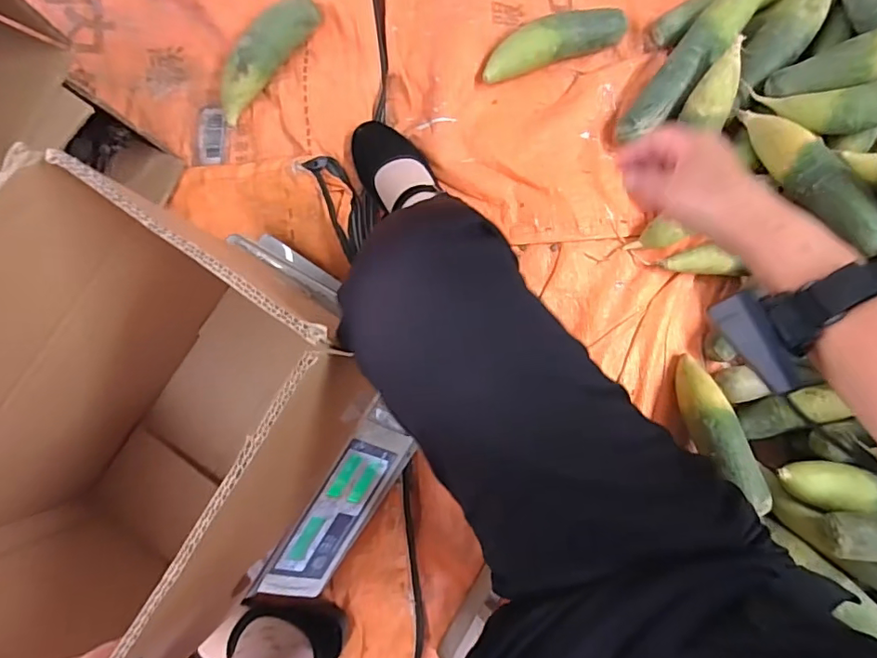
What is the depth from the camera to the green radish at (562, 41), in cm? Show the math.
Edges: (481, 67), (627, 20)
True size across the view ~ 21.2 cm
Apparent size = sqrt((627 - 481)**2 + (67 - 20)**2) = 153 px
Focal length ~ 520 px
Distance from the camera = focal length * true size / apparent size = 520 * 21.2 / 153 = 72.1 cm
